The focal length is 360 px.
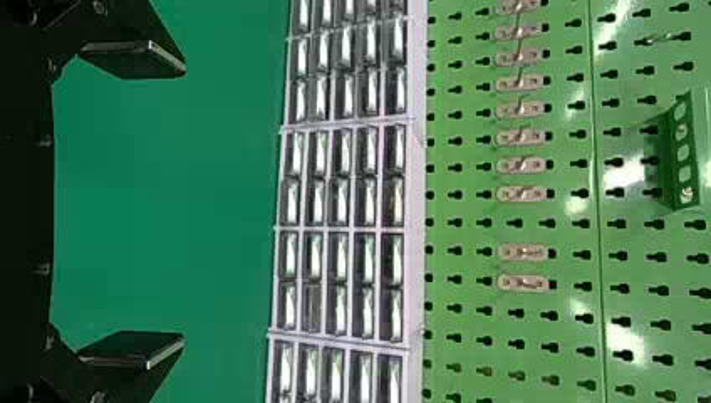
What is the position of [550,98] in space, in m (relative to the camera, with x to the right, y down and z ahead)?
(0.333, -0.184, 0.619)

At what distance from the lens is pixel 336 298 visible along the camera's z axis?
542mm

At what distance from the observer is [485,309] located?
62.3 cm

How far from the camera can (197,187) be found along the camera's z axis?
447 mm

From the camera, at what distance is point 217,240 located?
1.551 ft

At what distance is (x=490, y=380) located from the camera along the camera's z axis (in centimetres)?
59.5

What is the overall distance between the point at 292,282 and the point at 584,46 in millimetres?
628

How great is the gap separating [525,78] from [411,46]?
0.743 ft

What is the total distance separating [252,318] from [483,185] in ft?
1.445

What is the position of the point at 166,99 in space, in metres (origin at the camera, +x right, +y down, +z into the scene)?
(-0.219, -0.121, 0.413)

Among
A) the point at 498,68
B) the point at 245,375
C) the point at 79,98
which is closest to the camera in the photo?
the point at 79,98

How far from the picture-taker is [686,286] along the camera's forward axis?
0.526 metres

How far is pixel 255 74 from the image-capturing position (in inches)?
21.83

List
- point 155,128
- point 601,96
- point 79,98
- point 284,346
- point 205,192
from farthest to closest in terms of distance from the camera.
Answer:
1. point 601,96
2. point 284,346
3. point 205,192
4. point 155,128
5. point 79,98

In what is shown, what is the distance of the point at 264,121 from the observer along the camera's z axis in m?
0.572

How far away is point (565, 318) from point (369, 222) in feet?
1.151

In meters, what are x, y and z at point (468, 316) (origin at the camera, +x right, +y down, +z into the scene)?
(0.191, 0.191, 0.619)

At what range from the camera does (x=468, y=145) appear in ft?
2.149

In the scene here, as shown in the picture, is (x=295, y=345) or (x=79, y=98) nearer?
(x=79, y=98)

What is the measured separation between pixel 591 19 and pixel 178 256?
741mm

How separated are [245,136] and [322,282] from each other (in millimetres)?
245

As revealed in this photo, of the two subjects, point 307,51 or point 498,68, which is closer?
point 307,51

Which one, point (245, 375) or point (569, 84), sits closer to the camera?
point (245, 375)
